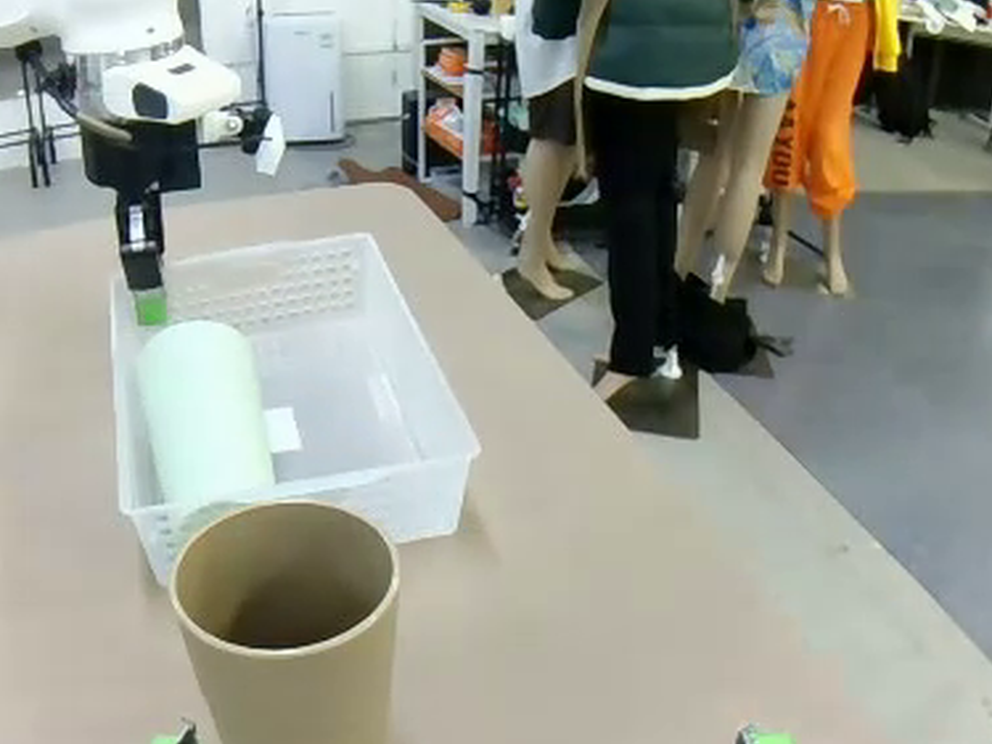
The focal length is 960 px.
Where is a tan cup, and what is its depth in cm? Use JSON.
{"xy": [287, 705], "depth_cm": 33.7}
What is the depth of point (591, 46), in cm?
191.8
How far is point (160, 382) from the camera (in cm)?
58.8
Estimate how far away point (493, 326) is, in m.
0.850
